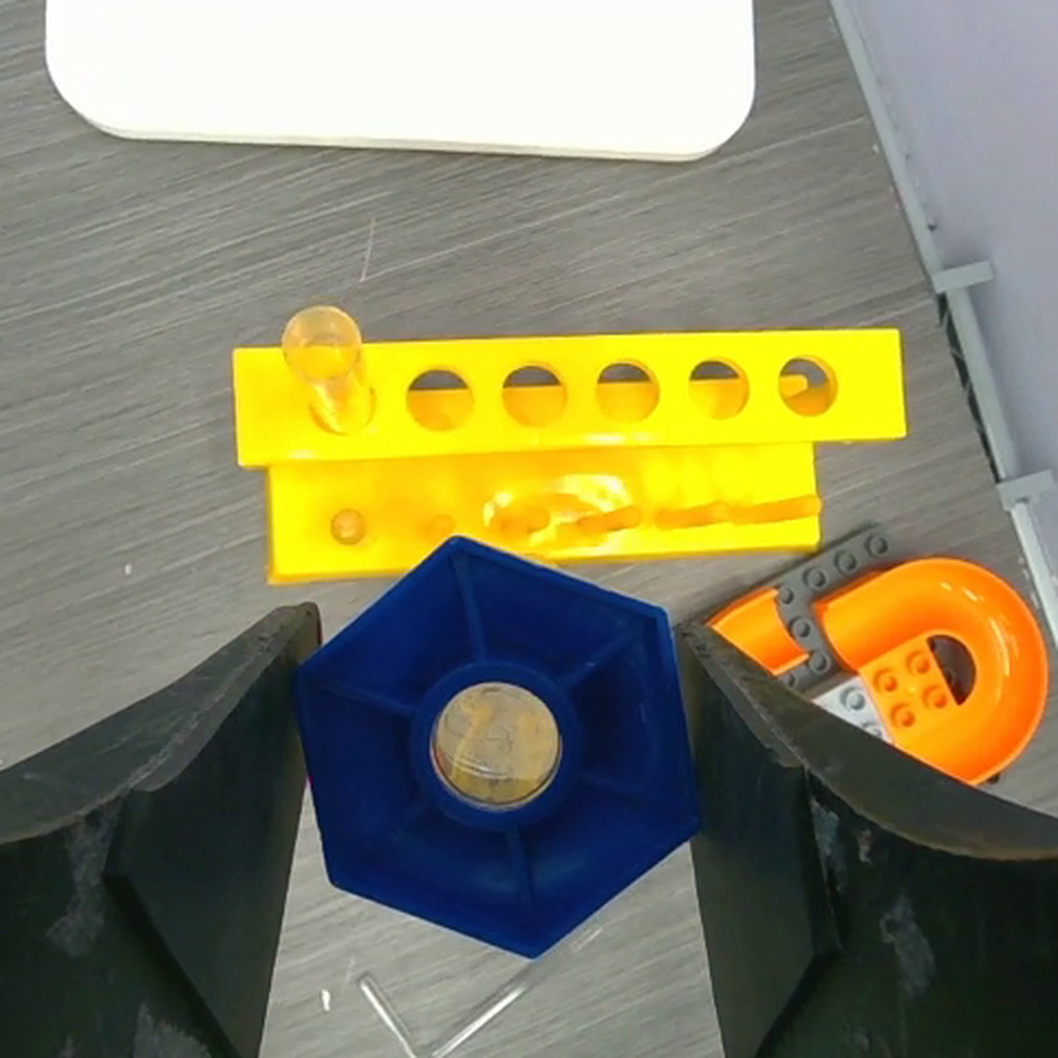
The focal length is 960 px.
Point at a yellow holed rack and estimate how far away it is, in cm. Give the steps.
Location: (613, 446)
Opposite edges: (240, 451), (902, 410)
Apparent size = √((902 − 240)² + (451 − 410)²) = 663 px
Physical size ≈ 22.6 cm
Distance = focal length × physical size ÷ apparent size = 960 × 22.6 ÷ 663 = 32.7 cm
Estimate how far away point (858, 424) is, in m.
0.330
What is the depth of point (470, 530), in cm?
39.0
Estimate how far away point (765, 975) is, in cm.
9.3
